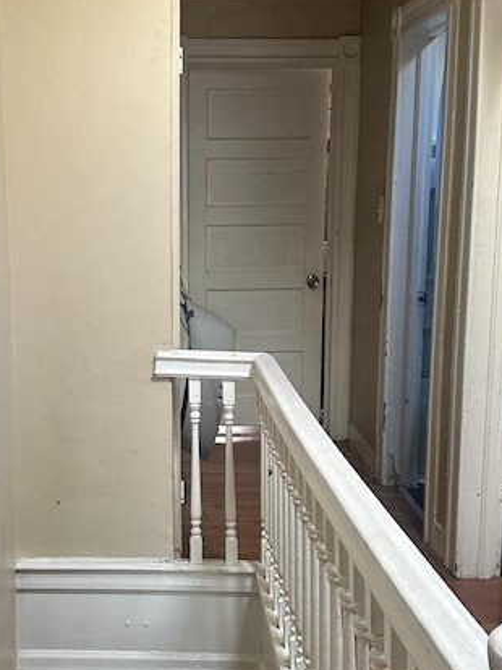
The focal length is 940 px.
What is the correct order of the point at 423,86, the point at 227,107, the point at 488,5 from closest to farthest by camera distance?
the point at 488,5 < the point at 423,86 < the point at 227,107

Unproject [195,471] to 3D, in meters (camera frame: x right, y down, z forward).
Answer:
(-0.17, 0.42, 2.84)

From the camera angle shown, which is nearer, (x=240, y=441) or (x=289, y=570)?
(x=289, y=570)

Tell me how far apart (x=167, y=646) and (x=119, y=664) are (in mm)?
166

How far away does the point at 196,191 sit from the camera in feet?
16.8

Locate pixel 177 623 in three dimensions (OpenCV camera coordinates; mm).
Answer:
(-231, 910, 2891)

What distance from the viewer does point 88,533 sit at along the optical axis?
283 cm

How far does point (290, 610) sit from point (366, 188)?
3.07 meters

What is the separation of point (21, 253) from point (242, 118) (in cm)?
270

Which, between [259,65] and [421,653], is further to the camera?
[259,65]

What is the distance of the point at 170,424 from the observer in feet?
9.32

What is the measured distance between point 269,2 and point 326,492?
3890 mm

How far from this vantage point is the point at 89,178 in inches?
105

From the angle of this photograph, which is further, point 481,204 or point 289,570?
point 481,204

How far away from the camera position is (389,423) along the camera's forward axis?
451 centimetres

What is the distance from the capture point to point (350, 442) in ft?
17.0

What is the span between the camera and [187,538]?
3545 millimetres

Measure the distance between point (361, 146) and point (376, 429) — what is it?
150cm

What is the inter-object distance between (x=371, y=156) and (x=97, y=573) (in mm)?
2805

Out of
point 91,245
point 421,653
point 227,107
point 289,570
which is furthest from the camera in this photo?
point 227,107

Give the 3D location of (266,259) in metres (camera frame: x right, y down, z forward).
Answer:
(0.08, -0.41, 5.24)

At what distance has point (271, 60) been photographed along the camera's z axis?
502 centimetres

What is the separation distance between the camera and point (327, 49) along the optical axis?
16.5ft
